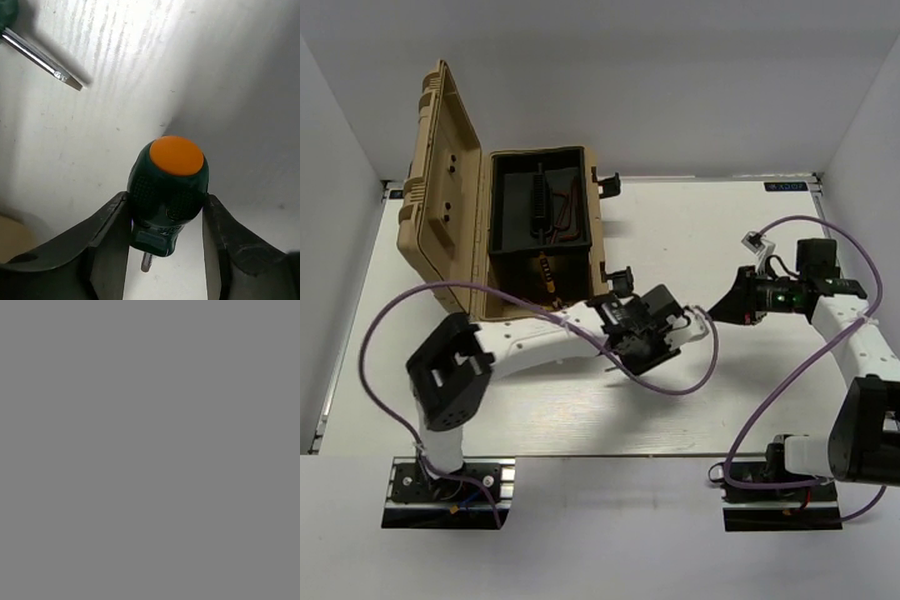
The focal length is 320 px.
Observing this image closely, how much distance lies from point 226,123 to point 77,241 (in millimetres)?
90

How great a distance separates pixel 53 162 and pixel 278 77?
0.12 metres

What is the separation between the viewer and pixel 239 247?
8.0 cm

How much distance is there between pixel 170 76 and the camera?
0.467 feet

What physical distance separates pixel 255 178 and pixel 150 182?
65 millimetres

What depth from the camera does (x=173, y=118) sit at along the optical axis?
0.15 meters

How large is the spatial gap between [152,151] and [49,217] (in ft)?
0.34

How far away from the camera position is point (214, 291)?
0.09 metres

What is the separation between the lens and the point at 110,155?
16.9 cm

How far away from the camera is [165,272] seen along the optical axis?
20.7 cm

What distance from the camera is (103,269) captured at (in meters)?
0.09

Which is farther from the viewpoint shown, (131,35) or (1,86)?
(1,86)

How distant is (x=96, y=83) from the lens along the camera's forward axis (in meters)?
0.15

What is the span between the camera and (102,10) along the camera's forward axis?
0.14 m

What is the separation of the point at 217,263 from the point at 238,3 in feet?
0.32

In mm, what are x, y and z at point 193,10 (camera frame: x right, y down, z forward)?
(17, -56, 128)

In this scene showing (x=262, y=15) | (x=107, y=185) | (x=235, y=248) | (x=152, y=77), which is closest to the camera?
(x=235, y=248)

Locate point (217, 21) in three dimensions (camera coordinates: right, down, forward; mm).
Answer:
(27, -52, 128)

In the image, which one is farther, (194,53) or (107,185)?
(107,185)

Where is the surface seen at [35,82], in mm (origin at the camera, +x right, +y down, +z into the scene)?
(-54, -32, 157)

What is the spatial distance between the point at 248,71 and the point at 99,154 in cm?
8.6

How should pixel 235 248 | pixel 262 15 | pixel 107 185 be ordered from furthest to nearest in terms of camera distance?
1. pixel 107 185
2. pixel 262 15
3. pixel 235 248
